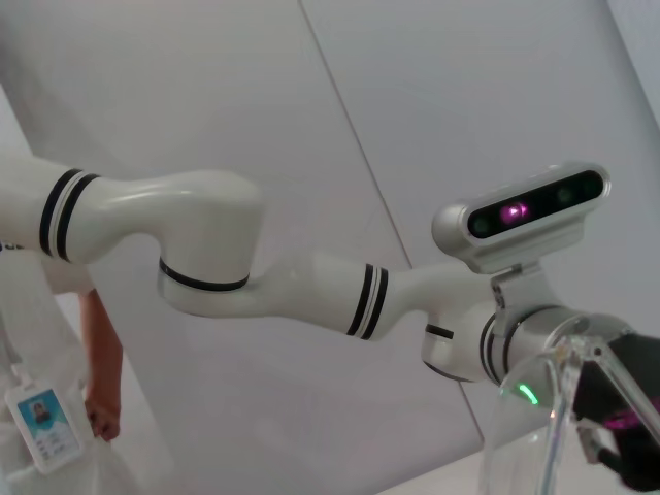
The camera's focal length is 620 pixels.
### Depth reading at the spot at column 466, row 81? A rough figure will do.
roughly 79 cm

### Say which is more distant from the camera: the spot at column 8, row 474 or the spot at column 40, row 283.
the spot at column 40, row 283

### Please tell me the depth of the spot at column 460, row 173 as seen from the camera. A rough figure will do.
roughly 81 cm

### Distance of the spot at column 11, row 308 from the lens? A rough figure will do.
roughly 69 cm

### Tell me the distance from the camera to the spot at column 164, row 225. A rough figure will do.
roughly 44 cm

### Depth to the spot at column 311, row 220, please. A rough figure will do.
roughly 80 cm

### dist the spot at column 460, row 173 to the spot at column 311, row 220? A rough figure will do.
roughly 20 cm

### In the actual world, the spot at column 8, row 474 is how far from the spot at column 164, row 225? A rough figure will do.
roughly 37 cm

